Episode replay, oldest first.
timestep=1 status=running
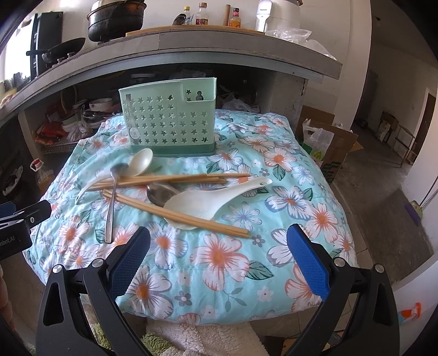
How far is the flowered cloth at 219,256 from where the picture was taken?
18.2 centimeters.
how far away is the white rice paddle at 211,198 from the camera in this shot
24.3 centimeters.
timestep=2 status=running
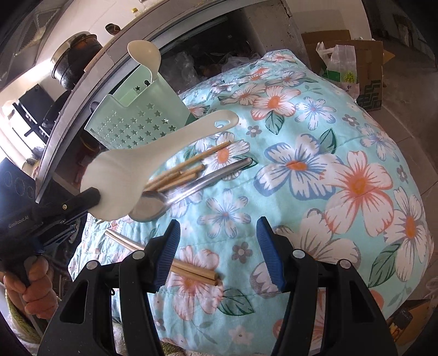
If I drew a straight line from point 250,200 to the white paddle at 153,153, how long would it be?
9.2 centimeters.
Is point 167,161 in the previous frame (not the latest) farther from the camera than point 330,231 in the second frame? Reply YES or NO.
YES.
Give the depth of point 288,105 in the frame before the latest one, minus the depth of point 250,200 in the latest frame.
39.5 centimeters.
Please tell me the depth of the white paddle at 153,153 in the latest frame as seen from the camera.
13.2 centimeters.
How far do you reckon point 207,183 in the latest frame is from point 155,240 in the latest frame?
10.3 centimeters.
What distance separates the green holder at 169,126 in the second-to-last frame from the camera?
27.8 centimeters.
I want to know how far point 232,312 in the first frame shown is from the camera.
13.6 centimeters.
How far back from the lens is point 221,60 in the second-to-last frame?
42.6 centimeters.
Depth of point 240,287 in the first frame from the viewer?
15.3 centimeters.
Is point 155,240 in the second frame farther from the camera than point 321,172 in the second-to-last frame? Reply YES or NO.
NO.
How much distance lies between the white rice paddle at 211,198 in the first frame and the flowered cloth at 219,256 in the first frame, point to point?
8.8 centimeters.
